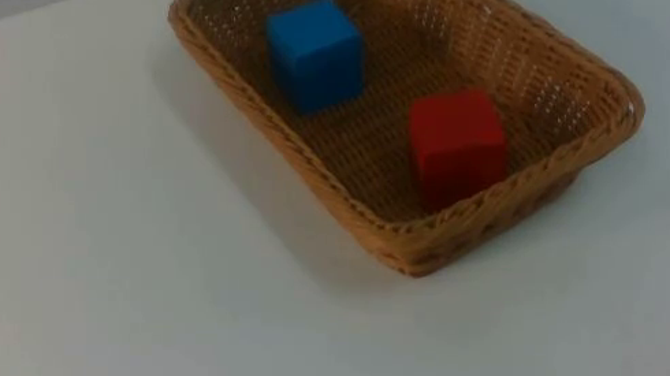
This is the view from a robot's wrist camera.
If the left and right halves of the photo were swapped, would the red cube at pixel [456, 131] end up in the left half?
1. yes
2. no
1
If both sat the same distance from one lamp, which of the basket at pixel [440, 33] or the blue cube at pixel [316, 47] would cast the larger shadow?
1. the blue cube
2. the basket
2
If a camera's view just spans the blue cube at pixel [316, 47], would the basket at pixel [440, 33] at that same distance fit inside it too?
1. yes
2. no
2
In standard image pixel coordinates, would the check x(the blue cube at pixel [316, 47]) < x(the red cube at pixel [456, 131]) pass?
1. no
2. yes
2
